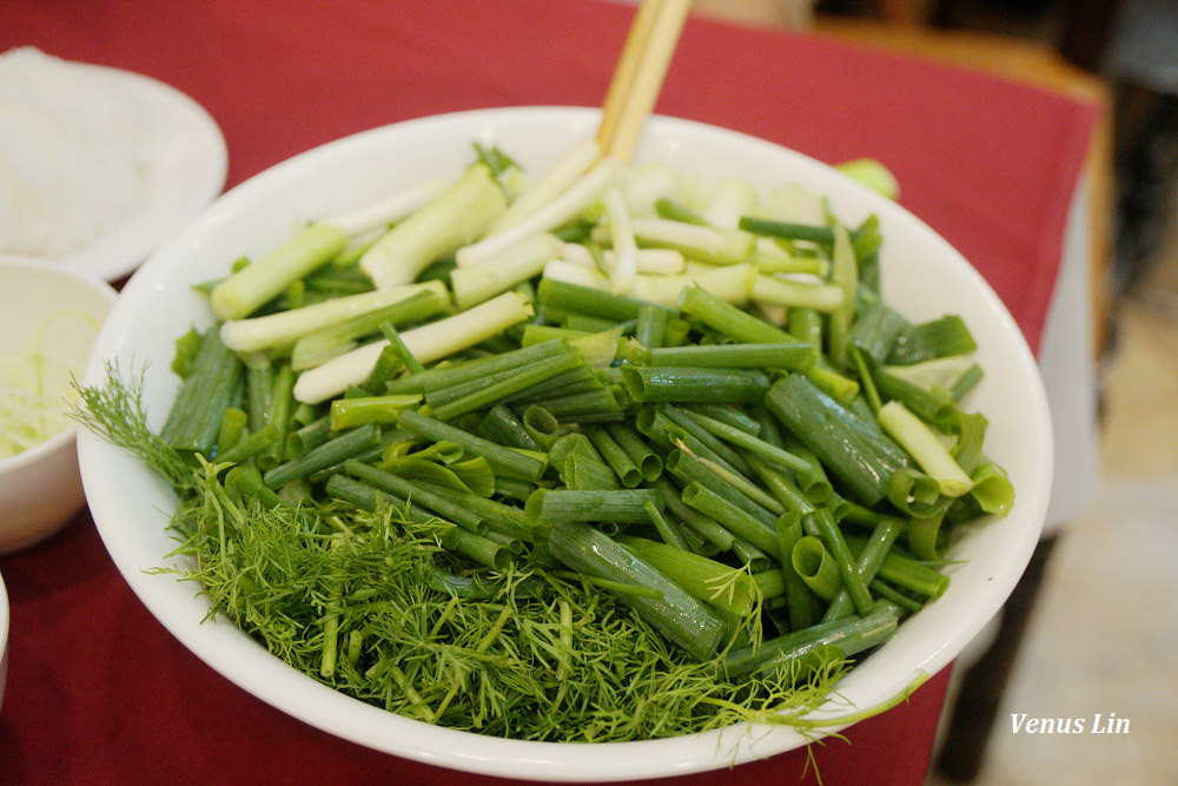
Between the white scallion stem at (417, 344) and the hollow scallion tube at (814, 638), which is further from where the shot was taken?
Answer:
the white scallion stem
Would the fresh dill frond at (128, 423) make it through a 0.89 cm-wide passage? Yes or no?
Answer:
no
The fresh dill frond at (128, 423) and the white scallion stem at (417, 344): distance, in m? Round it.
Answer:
Somewhere around 0.08 m.
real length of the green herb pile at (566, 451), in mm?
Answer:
It's 233 mm long.
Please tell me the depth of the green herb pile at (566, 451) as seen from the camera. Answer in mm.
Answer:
Estimated at 272 mm.
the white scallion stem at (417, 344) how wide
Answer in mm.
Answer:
Best guess: 9 mm.
